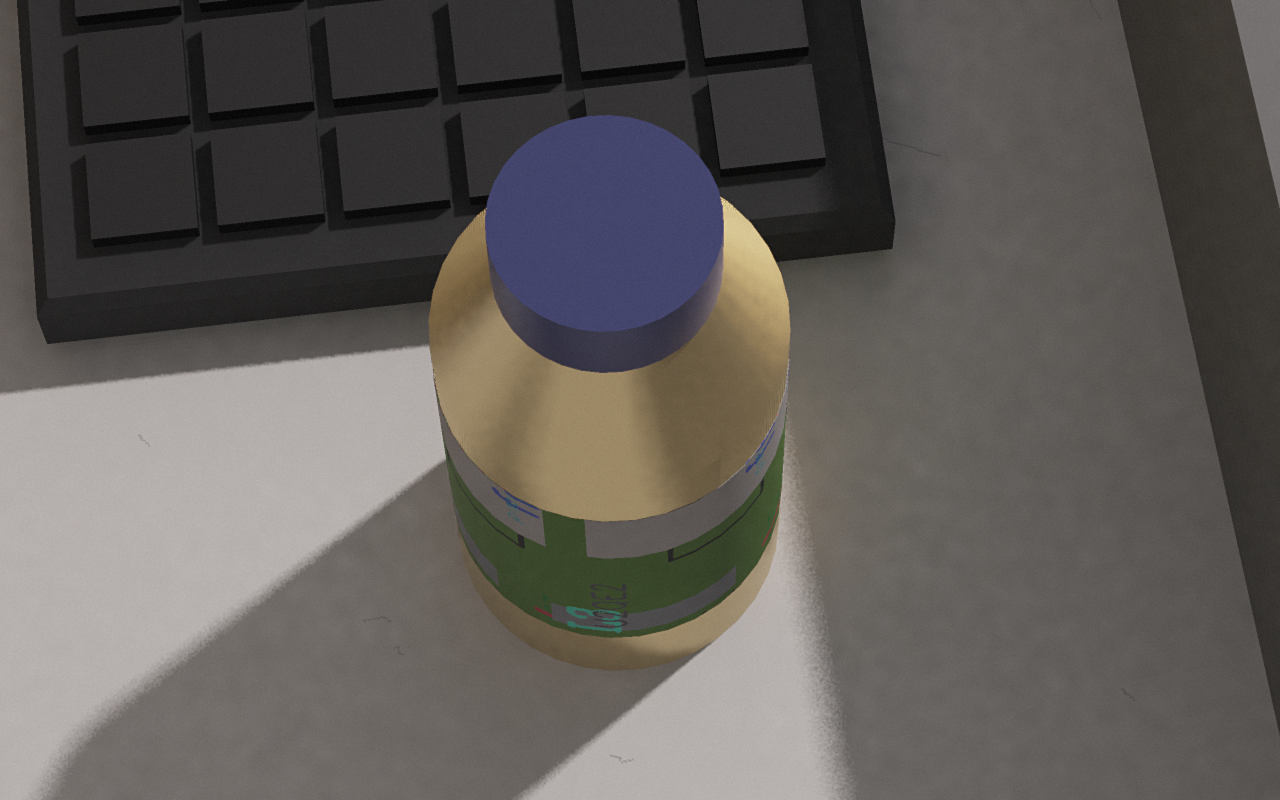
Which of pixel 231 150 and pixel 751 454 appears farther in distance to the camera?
pixel 231 150

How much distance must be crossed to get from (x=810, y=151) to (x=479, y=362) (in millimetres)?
100

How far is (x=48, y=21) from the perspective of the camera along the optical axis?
60.1 centimetres

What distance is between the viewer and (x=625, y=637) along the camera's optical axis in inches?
22.06

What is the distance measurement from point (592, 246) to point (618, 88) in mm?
110

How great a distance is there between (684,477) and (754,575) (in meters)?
0.062

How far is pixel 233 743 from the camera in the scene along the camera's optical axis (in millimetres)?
570

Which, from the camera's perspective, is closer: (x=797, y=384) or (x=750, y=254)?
(x=750, y=254)

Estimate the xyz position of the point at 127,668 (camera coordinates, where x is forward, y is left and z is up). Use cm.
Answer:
(57.5, 7.6, -4.0)

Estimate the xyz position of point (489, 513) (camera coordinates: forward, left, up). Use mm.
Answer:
(533, 21, -16)

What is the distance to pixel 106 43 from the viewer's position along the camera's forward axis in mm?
596

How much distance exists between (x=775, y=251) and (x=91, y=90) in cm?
10.7

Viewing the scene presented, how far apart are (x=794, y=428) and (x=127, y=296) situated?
0.102 meters

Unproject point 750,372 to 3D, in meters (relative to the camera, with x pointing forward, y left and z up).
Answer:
(0.507, -0.014, 0.004)

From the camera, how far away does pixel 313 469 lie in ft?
1.925

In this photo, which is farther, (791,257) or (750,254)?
(791,257)

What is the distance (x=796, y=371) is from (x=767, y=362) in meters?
0.082

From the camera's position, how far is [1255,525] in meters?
0.565

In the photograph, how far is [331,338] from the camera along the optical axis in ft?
1.952

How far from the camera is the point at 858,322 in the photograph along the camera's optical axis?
595mm

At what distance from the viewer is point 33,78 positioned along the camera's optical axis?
597 mm
